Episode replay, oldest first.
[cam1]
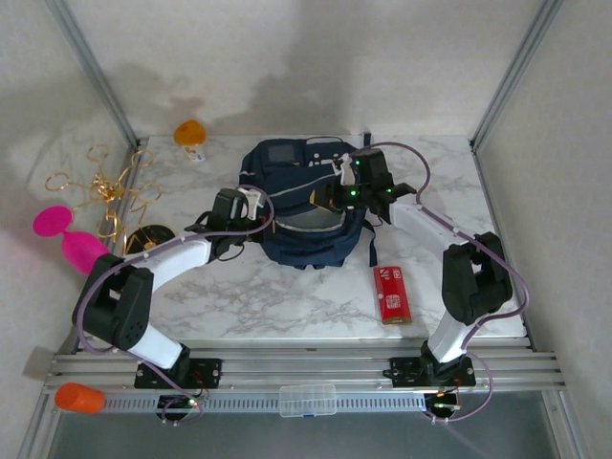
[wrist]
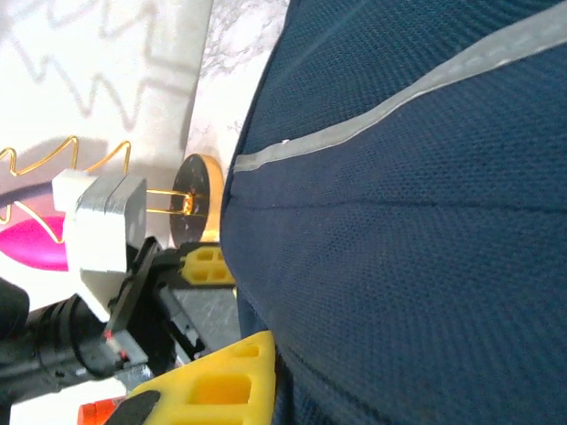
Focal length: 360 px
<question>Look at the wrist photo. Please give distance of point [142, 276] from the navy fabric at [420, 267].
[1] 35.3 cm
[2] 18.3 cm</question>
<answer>2</answer>
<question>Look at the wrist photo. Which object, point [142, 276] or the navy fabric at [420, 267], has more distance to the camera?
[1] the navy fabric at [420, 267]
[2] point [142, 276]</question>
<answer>2</answer>
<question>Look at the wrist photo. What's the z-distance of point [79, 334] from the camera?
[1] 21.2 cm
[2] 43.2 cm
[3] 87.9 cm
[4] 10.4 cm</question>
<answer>1</answer>
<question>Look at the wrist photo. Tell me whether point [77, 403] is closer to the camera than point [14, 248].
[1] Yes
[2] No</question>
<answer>2</answer>
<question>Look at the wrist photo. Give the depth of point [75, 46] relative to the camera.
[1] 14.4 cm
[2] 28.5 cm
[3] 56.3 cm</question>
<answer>3</answer>
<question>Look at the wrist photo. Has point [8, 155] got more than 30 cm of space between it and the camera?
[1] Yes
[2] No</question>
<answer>1</answer>
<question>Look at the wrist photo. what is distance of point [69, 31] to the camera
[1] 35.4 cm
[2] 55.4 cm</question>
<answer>2</answer>
